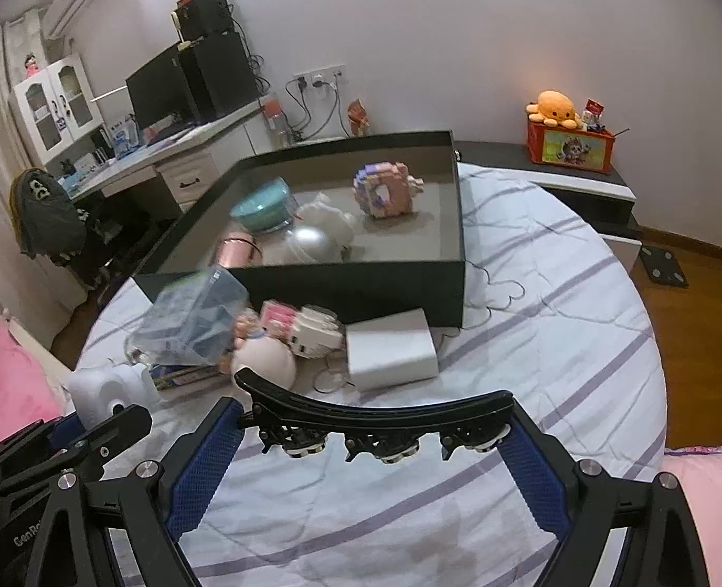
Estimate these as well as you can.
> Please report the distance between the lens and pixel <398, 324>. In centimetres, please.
Approx. 19.1 cm.
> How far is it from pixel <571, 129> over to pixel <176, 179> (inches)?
Approx. 58.5 in.
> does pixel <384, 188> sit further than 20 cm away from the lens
Yep.
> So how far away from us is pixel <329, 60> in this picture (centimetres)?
Approx. 110.8 cm.
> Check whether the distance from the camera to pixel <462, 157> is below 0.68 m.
Nope.
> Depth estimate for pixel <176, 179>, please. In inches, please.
Approx. 42.7 in.
